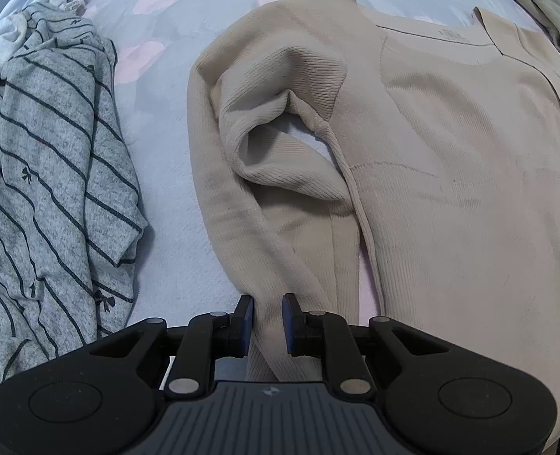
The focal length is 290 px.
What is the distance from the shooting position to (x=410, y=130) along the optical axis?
17.8cm

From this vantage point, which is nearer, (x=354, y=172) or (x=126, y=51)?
(x=354, y=172)

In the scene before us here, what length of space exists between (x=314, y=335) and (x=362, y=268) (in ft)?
0.247

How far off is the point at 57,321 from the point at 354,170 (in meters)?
0.213

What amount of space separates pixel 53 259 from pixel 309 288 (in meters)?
0.162

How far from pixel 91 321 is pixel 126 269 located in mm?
42

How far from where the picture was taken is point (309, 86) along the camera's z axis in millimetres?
167

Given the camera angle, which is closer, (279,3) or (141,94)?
(279,3)

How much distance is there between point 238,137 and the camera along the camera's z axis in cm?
14.3

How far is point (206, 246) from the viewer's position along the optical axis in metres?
0.173

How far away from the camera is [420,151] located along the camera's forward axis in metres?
0.173

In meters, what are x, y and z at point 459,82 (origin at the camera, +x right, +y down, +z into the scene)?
(0.159, -0.128, 0.200)

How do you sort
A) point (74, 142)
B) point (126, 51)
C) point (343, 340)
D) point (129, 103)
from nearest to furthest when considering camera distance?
1. point (343, 340)
2. point (74, 142)
3. point (129, 103)
4. point (126, 51)

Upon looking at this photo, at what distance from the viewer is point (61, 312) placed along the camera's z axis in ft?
0.484

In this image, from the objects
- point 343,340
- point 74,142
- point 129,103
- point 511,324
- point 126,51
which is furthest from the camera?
point 126,51

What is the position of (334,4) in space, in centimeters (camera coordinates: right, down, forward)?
(5.7, -22.5, 22.9)

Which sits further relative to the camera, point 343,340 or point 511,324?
point 511,324

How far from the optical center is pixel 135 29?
259mm

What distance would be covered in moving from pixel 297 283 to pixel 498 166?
0.176 meters

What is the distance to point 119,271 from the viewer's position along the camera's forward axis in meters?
0.155

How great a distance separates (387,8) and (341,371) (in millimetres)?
365

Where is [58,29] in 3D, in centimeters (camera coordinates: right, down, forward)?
(-28.2, -26.0, 22.9)

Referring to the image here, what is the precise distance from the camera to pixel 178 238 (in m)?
0.175
